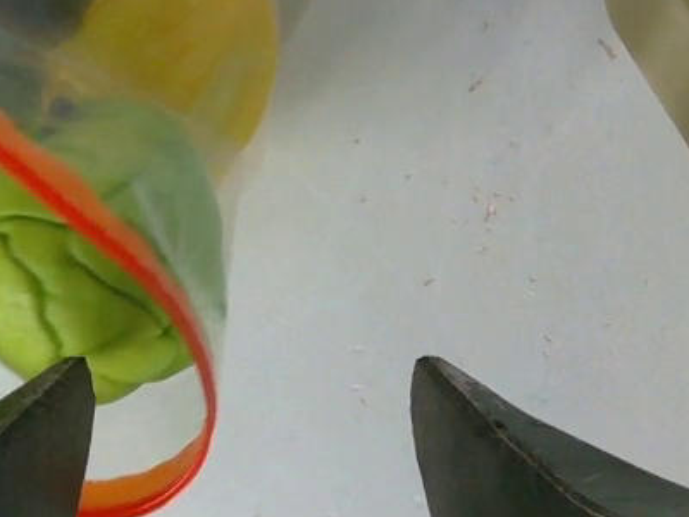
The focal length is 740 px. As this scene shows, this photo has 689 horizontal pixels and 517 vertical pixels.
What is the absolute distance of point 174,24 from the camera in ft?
0.629

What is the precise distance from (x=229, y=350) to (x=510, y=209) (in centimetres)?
11.4

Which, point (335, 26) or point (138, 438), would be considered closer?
point (335, 26)

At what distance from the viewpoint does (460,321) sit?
0.784 feet

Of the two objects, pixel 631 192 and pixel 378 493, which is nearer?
pixel 631 192

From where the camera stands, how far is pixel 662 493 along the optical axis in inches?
3.38

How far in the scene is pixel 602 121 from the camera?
0.222 meters

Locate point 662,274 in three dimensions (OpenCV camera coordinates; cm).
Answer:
(8.6, 0.5, 21.5)

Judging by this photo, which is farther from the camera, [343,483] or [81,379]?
[343,483]

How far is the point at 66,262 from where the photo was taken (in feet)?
0.466

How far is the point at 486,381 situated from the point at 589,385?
30 millimetres

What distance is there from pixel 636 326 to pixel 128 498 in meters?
0.147

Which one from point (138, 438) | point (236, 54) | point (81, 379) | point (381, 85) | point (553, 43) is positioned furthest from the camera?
point (138, 438)

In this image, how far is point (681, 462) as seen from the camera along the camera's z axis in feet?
0.698

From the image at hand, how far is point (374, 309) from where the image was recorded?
0.251 metres

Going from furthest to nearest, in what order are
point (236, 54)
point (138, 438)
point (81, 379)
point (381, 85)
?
point (138, 438), point (381, 85), point (236, 54), point (81, 379)

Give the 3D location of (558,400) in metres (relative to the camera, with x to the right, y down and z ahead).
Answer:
(0.062, 0.042, 0.226)

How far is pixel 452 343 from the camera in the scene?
0.787 ft

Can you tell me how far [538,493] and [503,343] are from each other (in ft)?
0.486

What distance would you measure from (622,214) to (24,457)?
0.176 metres

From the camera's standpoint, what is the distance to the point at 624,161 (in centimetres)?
22.0

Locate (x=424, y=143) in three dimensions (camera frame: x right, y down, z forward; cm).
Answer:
(2.5, -3.6, 24.4)

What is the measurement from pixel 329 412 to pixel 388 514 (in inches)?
1.53
